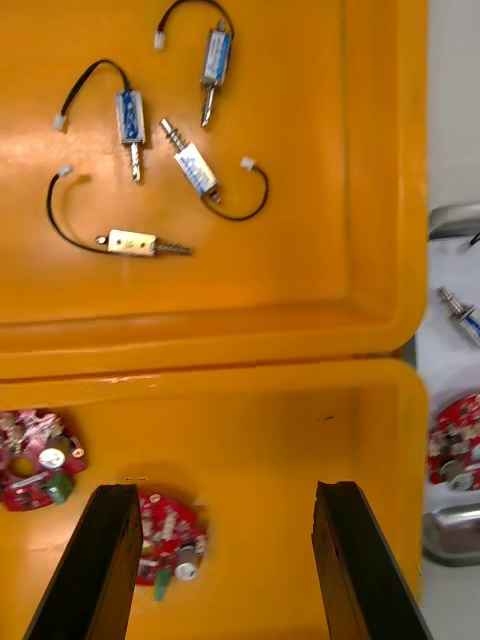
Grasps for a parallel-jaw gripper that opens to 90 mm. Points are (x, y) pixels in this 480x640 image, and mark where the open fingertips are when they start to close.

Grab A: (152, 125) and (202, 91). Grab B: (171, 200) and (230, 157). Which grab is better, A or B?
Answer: B

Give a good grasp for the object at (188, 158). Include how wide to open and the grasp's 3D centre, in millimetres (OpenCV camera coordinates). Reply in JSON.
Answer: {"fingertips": [[175, 189], [220, 157]], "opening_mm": 36, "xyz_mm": [-21, -89, 255]}

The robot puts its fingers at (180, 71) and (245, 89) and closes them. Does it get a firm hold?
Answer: Yes

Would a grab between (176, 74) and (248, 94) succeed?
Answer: Yes

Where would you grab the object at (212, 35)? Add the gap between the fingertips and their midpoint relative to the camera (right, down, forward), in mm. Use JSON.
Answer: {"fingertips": [[185, 79], [240, 89]], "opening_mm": 35, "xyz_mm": [-11, -142, 246]}

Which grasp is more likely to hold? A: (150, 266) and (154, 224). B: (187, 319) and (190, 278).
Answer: A

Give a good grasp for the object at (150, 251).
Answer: [[149, 272], [155, 218]]

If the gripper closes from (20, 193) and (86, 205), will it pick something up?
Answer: Yes

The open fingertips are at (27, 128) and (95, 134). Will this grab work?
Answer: No

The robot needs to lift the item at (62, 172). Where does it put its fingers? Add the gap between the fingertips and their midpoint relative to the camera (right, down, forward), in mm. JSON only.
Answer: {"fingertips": [[32, 194], [76, 206]], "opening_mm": 29, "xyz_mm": [-114, -71, 252]}

